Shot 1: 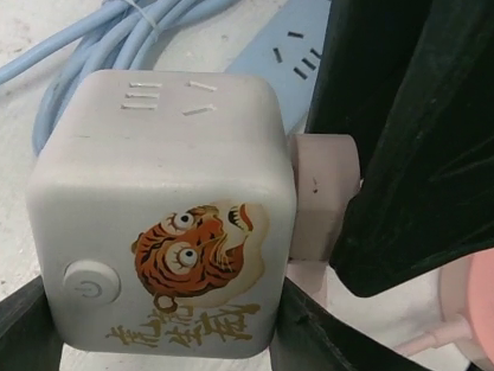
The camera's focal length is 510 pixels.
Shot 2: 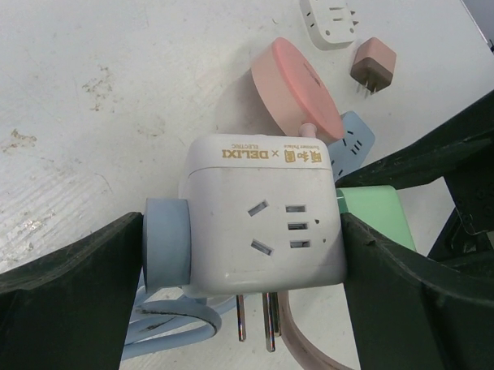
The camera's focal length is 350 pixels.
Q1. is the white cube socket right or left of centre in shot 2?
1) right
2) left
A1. 1) right

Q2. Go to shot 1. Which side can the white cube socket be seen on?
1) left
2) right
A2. 1) left

